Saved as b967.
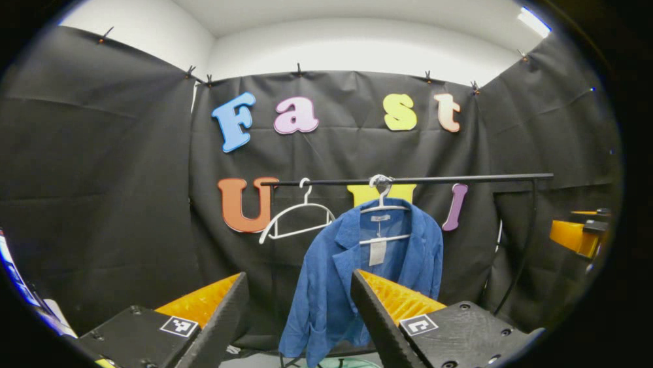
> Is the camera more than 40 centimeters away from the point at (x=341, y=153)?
Yes
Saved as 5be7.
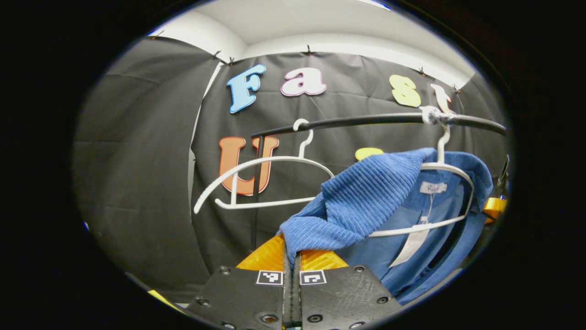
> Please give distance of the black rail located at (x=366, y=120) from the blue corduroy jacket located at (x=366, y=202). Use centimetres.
Between the black rail located at (x=366, y=120) and the blue corduroy jacket located at (x=366, y=202), the distance is 14.7 centimeters.
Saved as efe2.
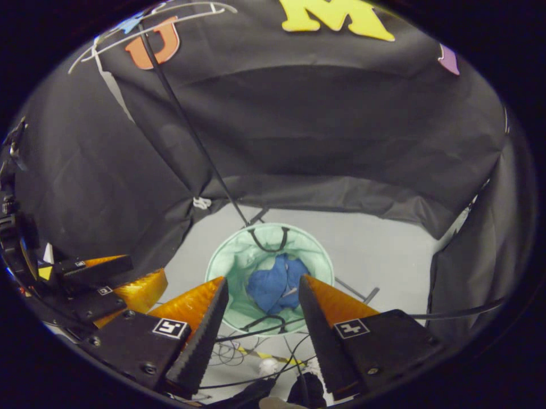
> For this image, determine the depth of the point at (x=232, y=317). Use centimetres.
The distance from the camera to the point at (x=232, y=317) is 33.4 centimeters.
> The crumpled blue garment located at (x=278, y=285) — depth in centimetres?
In this image, the depth of the crumpled blue garment located at (x=278, y=285) is roughly 54.9 centimeters.
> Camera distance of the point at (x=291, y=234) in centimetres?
Along the camera's viewing axis, the point at (x=291, y=234) is 42.9 centimeters out.
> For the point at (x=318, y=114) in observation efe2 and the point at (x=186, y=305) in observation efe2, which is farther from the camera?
When the point at (x=318, y=114) in observation efe2 and the point at (x=186, y=305) in observation efe2 are compared by camera distance, the farther is the point at (x=318, y=114) in observation efe2.
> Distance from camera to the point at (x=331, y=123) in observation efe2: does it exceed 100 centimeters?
No
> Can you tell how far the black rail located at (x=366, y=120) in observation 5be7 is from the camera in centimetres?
Along the camera's viewing axis, the black rail located at (x=366, y=120) in observation 5be7 is 18.6 centimeters out.
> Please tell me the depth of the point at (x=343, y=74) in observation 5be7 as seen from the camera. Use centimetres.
The camera is separated from the point at (x=343, y=74) in observation 5be7 by 55.7 centimeters.
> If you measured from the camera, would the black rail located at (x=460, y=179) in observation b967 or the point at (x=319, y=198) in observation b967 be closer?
From the camera's viewpoint, the closer of the black rail located at (x=460, y=179) in observation b967 and the point at (x=319, y=198) in observation b967 is the black rail located at (x=460, y=179) in observation b967.
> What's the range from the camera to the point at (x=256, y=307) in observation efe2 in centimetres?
The point at (x=256, y=307) in observation efe2 sits 48.7 centimeters from the camera.
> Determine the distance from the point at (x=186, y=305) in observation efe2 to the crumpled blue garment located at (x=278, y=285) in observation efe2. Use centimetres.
The straight-line distance between the point at (x=186, y=305) in observation efe2 and the crumpled blue garment located at (x=278, y=285) in observation efe2 is 51.7 centimeters.
